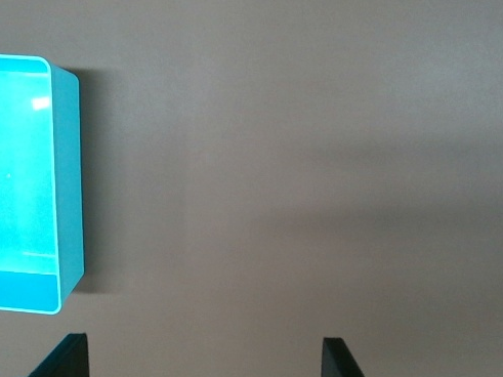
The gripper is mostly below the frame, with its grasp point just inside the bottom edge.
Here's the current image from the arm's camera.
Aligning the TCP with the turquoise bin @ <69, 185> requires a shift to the left.
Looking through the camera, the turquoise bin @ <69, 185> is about 52.5 centimetres away.
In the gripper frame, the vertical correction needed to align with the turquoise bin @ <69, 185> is 6.1 centimetres up.
